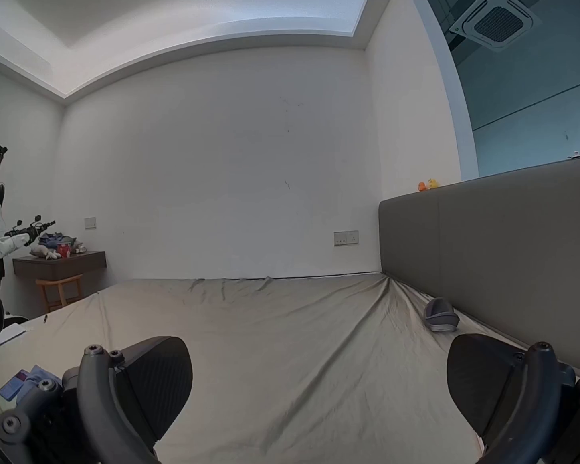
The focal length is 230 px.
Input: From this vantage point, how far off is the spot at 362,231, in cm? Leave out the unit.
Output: 156.9
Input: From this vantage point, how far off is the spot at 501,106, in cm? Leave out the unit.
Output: 324.5
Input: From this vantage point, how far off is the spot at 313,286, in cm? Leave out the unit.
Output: 131.6
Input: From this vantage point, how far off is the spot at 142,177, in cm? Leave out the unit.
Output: 154.7
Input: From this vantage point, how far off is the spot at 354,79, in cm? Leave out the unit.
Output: 153.0
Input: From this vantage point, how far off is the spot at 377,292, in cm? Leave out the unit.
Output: 108.7
